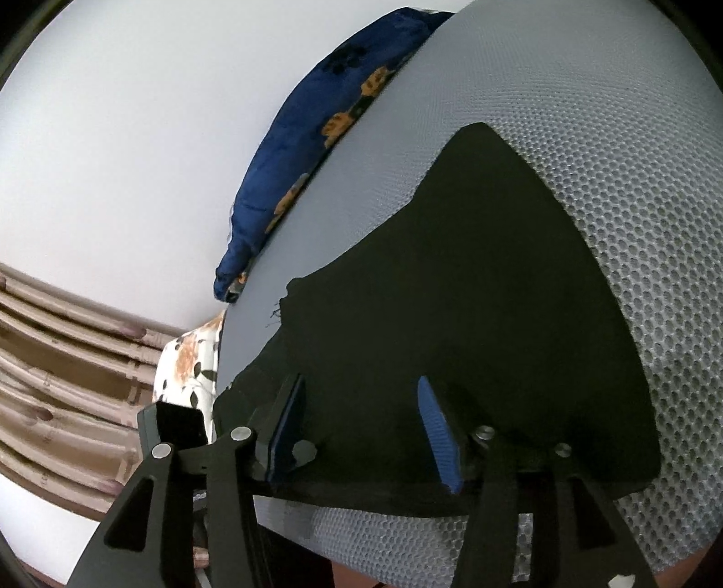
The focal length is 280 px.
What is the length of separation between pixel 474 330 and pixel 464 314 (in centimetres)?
1.2

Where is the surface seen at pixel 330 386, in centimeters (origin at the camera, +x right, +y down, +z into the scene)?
(-2.5, 7.6, 22.3)

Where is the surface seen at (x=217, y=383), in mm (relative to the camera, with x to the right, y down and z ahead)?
(-432, 264, 733)

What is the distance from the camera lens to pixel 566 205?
126 millimetres

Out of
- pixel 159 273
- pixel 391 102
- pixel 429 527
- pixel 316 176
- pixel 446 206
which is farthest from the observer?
pixel 159 273

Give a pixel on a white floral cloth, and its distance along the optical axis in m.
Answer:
(192, 361), 0.768 m

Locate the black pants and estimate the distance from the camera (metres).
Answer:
[452,293], 0.170 metres

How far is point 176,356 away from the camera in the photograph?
82.1 centimetres

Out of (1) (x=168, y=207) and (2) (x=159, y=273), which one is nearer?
(1) (x=168, y=207)

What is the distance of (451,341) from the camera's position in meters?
0.161

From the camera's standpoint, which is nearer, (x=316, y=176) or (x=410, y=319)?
(x=410, y=319)

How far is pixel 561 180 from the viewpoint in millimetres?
129

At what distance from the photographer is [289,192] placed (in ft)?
1.651

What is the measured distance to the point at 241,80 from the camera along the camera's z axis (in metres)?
0.383

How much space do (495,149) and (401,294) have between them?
0.419ft

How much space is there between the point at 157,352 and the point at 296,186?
102.5cm

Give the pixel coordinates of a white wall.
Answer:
(110, 133)

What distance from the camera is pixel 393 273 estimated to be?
0.213 m

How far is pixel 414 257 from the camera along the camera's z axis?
0.201 metres

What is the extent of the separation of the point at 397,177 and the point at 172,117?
52.1cm
